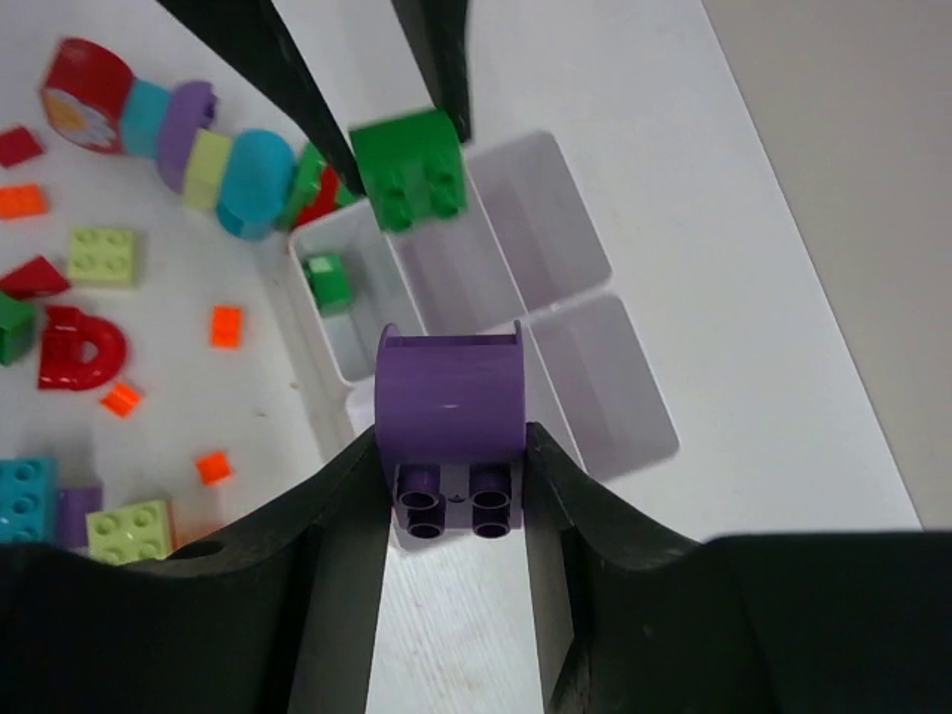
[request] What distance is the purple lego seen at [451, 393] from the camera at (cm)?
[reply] 12.6 cm
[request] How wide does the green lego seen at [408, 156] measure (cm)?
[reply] 3.1 cm
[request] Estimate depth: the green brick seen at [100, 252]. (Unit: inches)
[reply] 13.4 in
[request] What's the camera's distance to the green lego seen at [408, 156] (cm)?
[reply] 17.8 cm
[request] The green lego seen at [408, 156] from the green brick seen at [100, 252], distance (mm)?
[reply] 257 mm
